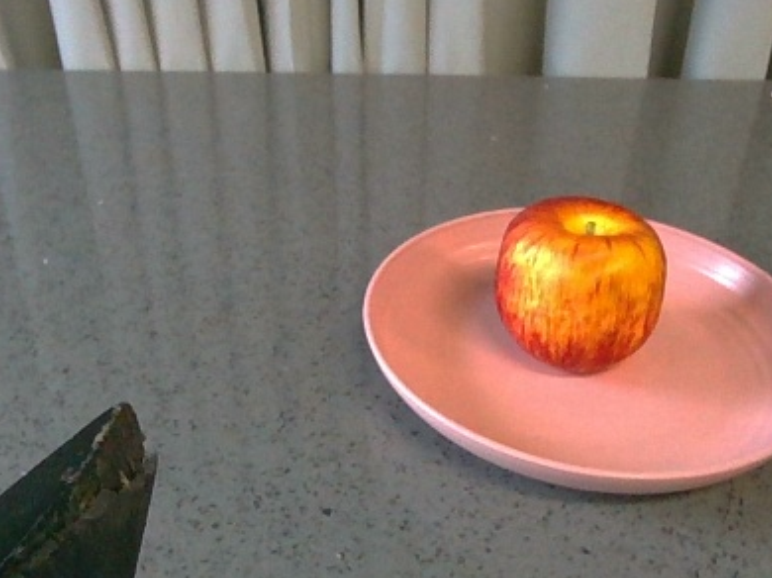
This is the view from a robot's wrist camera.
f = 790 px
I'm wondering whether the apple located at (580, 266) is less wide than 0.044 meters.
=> No.
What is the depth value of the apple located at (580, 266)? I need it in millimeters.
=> 309
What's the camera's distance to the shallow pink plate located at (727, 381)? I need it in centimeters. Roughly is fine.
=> 33
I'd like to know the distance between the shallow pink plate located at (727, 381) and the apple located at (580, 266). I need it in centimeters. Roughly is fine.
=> 9
